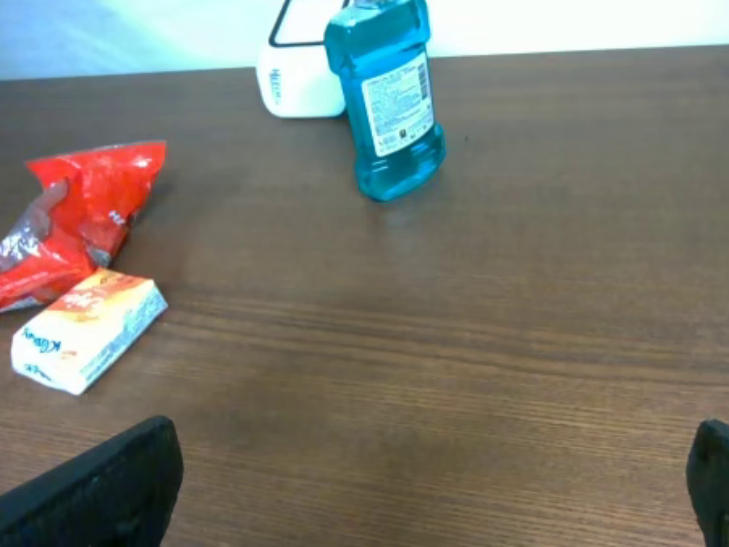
How deep is the white printed label at (398, 102) relative to the fingertips, in the gripper's pointing direction?
Answer: It's 30.5 centimeters.
What's the distance from the claw tips to the bottle at (377, 31)?
Answer: Close to 29.6 centimeters.
As seen by the hand camera, should the hand move up or down to line up on the white printed label at (398, 102)?
Answer: In the picture, up.
